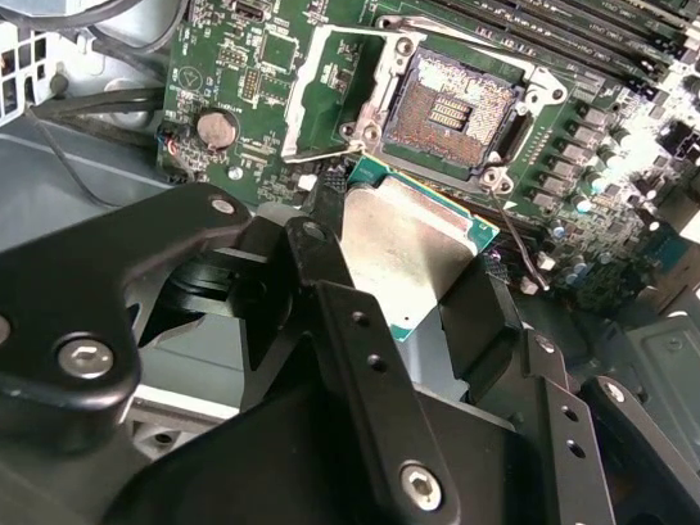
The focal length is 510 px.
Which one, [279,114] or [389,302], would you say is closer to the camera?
[389,302]

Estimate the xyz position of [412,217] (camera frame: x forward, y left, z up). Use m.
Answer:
(0.141, -0.017, 0.012)

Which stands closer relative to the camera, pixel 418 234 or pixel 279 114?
pixel 418 234

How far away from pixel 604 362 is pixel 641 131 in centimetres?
13.1

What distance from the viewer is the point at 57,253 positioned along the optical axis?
78mm

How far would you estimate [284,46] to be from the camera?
251mm

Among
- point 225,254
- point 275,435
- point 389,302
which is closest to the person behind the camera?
point 275,435

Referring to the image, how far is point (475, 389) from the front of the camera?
0.120 meters

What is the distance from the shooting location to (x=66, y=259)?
0.254 feet

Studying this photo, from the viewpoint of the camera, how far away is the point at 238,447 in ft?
0.217

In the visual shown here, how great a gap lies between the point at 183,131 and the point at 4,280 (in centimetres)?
22.6

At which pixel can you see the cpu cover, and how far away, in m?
(301, 95), 0.264 m

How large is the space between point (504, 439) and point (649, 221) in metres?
0.251

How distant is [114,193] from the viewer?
274mm

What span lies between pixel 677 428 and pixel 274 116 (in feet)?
0.826

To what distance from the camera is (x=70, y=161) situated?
0.910 feet

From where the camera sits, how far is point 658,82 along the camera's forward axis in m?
0.245

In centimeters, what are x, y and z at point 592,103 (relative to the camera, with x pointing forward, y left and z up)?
(25.6, -12.5, 8.2)
